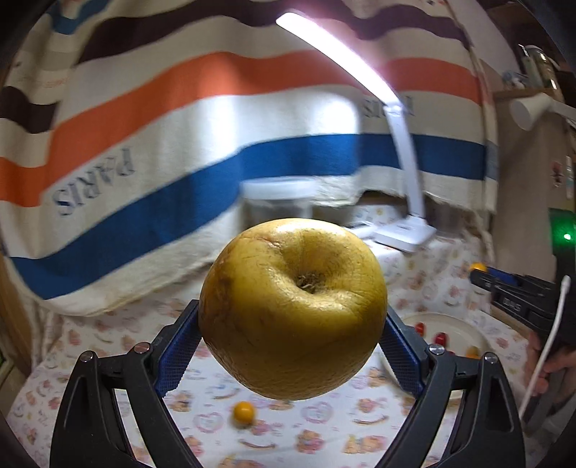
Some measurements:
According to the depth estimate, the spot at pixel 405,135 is 26.5 cm from the camera.
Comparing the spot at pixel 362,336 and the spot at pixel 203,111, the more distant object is the spot at pixel 203,111.
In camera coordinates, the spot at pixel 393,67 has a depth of 25.4 cm.
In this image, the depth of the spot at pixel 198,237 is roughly 24.1 cm.
